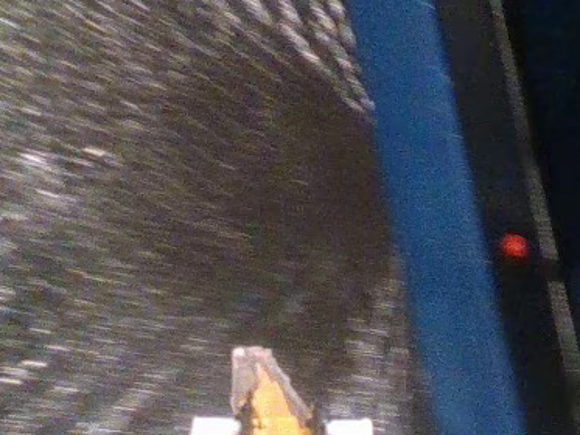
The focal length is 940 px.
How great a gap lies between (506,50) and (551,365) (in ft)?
0.492

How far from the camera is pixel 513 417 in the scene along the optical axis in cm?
45.9

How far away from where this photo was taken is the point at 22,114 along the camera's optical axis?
0.335 metres

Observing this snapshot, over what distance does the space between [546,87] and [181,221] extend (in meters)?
0.189

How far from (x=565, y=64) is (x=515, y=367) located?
0.145 meters

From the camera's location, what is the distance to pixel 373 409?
37.3cm

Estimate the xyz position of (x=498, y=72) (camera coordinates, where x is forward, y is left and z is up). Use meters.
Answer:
(0.450, -0.098, 0.069)

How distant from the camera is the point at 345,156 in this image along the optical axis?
39.6 cm

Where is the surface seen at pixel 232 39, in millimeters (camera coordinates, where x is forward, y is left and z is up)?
(378, 23, 71)

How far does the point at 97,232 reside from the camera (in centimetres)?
34.0

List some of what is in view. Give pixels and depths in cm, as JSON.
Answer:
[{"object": "red light", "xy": [513, 246], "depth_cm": 45.3}]

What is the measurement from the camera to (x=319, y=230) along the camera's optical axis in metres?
0.382

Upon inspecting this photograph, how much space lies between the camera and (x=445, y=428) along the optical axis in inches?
17.48

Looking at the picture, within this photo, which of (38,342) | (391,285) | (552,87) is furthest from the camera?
(552,87)

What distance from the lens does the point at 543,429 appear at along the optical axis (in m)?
0.452

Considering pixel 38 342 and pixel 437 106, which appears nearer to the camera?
pixel 38 342

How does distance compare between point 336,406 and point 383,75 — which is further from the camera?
point 383,75

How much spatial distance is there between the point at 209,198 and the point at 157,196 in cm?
2.1
